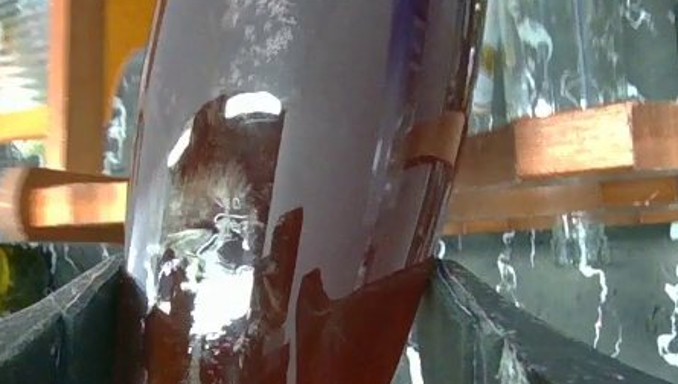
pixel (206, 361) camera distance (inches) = 4
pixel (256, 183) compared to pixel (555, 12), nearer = pixel (256, 183)
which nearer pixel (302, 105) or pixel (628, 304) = pixel (302, 105)
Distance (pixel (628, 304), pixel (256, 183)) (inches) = 13
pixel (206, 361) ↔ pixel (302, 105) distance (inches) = 2
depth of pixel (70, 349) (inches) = 4
